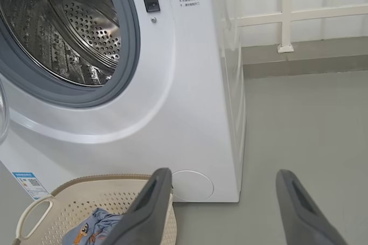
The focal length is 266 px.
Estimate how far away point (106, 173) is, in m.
0.599
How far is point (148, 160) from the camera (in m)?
0.557
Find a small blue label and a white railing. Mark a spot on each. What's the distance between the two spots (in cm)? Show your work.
Small blue label: at (29, 184), depth: about 67.0 cm
White railing: at (355, 7), depth: about 103.5 cm
Gap in the image plane: about 120.7 cm
Depth gap = 103.5 - 67.0 = 36.5 cm
Straight-line distance = sqrt(gap in the image plane^2 + depth gap^2) = sqrt(120.7^2 + 36.5^2) = 126.1 cm
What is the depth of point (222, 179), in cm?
55.8
